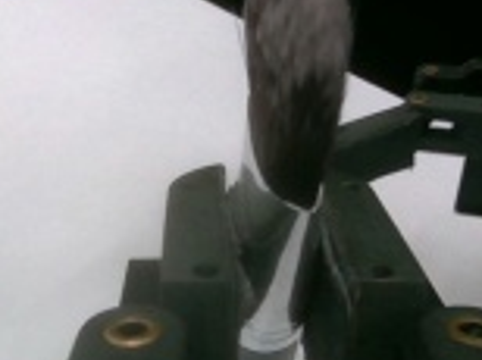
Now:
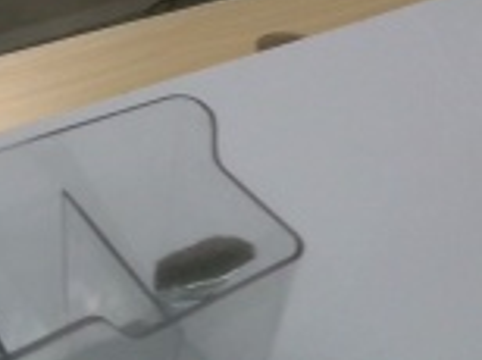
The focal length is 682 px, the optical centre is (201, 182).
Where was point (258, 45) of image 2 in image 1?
out of view
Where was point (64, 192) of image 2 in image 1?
out of view
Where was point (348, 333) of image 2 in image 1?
out of view
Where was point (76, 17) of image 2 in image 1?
out of view
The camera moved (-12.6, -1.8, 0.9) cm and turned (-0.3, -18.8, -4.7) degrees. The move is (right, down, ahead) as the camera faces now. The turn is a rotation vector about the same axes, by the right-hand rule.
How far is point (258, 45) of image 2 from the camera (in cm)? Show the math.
Match in image 1: out of view, so can't triangulate
Depth ≈ 48.1 cm
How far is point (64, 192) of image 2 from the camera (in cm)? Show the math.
Match in image 1: out of view, so can't triangulate
Depth ≈ 19.3 cm
